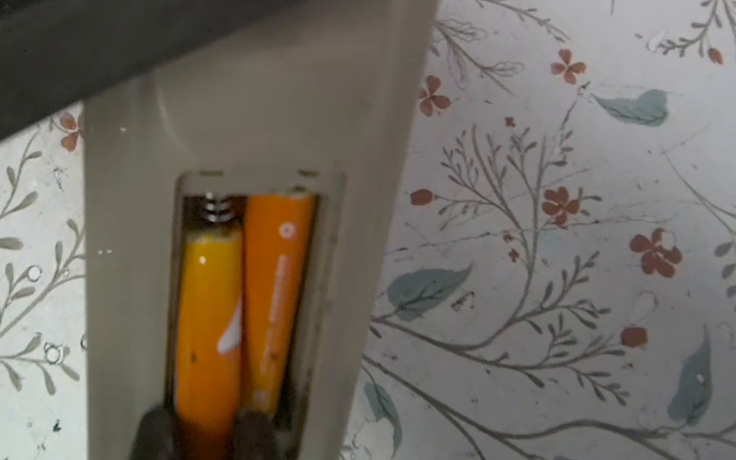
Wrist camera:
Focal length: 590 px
Query: What's the camera's distance to the remote control @ (375,55)? I need it in inches. Reply in plain English.
Result: Maybe 2.9 in.
Query: i need the depth for the battery @ (206,328)
I need it in inches. Reply in plain English.
Result: The battery @ (206,328) sits about 3.5 in away.
Query: Tell me the distance from the camera to the point at (449,205). I need it in inches. Reply in plain English.
Result: Depth: 9.1 in.
Query: distance from camera to the point at (537,424)? I need it in inches. Reply in plain English.
Result: Looks like 9.3 in.
